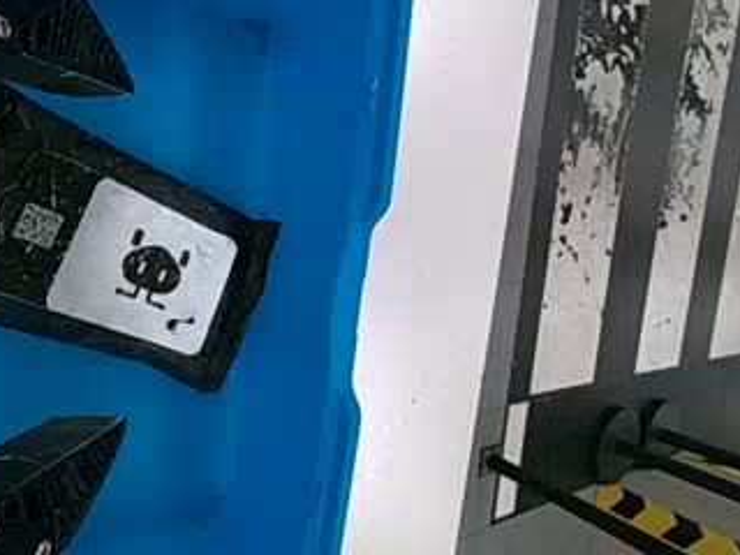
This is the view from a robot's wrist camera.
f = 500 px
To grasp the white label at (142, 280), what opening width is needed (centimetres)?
6.5

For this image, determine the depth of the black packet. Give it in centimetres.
18.5

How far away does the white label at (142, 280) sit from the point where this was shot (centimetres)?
20.3

